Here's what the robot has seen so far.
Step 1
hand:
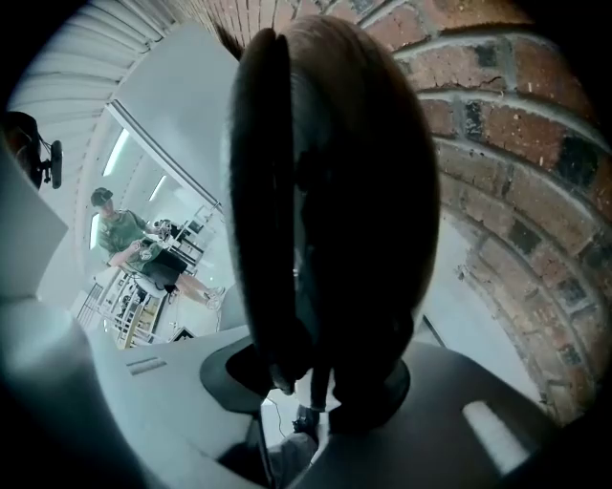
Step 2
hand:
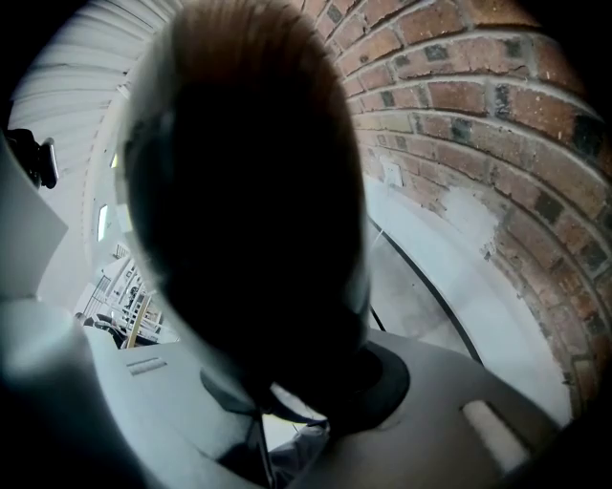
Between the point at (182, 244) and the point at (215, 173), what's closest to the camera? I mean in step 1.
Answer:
The point at (215, 173)
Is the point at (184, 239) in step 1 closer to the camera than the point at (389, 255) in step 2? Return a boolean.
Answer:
False
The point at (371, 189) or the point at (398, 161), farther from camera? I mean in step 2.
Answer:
The point at (371, 189)
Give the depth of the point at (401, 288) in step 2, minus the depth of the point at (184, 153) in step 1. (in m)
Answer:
0.17 meters
